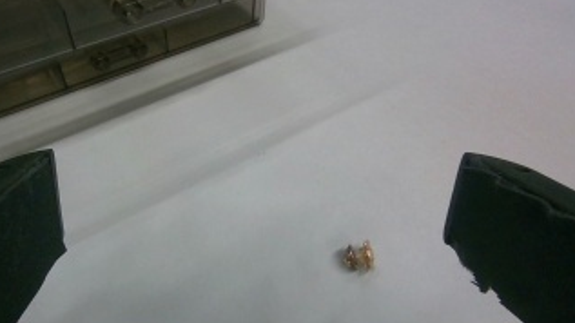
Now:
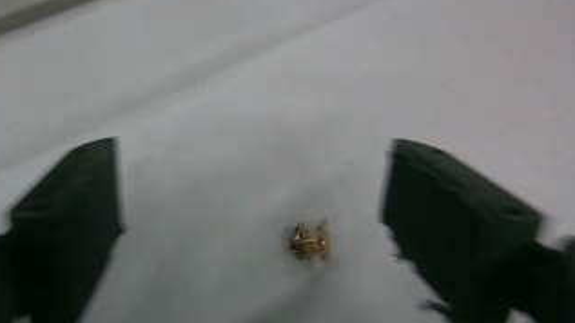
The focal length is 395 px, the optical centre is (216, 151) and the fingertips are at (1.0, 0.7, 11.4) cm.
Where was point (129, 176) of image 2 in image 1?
[218, 219]
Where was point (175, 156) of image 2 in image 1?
[251, 203]
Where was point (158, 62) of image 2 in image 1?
[228, 139]
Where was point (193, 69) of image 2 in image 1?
[254, 143]
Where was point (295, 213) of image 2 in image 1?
[344, 239]
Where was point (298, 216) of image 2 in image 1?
[346, 241]
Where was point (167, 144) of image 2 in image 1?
[245, 195]
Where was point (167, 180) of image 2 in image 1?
[249, 220]
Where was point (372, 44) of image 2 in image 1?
[379, 124]
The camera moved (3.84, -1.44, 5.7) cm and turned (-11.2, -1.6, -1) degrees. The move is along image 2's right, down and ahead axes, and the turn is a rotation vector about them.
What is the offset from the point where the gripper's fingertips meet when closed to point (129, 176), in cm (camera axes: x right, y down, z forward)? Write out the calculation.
Same point in image 1: (218, 219)
Lens distortion: small
Corrected for the turn = (218, 219) rotated by (11.2, 1.6, 1) degrees = (228, 141)
Shift in x = 228 − 129 = 99 px
Pixels from centre = 228 − 216 = 12 px
Depth = (focal length × move right − pixels from centre × move ahead) ÷ shift = (395 × 3.84 − 12 × 5.7) ÷ 99 = (1516.8 − 68.4) ÷ 99 = 1448.4 ÷ 99 = 14.6 cm
Right of the camera = (x − centre x) × depth ÷ focal length = (129 − 216) × 14.6 ÷ 395 = -3.2 cm
Down from the camera = (y − centre y) × depth ÷ focal length = (176 − 151) × 14.6 ÷ 395 = 0.9 cm
From the fingertips = (right, down, depth) − fingertips = (-3.2, 0.9, 14.6) − (1.0, 0.7, 11.4) = (-4.2, 0.2, 3.2) cm
Between the fingers? no
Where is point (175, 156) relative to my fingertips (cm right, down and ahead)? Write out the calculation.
Same point in image 1: (251, 203)
Lens distortion: small
Corrected for the turn = (251, 203) rotated by (11.2, 1.6, 1) degrees = (262, 126)
Shift in x = 262 − 175 = 87 px
Pixels from centre = 262 − 216 = 46 px
Depth = (focal length × move right − pixels from centre × move ahead) ÷ shift = (395 × 3.84 − 46 × 5.7) ÷ 87 = (1516.8 − 262.2) ÷ 87 = 1254.6 ÷ 87 = 14.4 cm
Right of the camera = (x − centre x) × depth ÷ focal length = (175 − 216) × 14.4 ÷ 395 = -1.5 cm
Down from the camera = (y − centre y) × depth ÷ focal length = (156 − 151) × 14.4 ÷ 395 = 0.2 cm
From the fingertips = (right, down, depth) − fingertips = (-1.5, 0.2, 14.4) − (1.0, 0.7, 11.4) = (-2.5, -0.5, 3.0) cm
Between the fingers? no
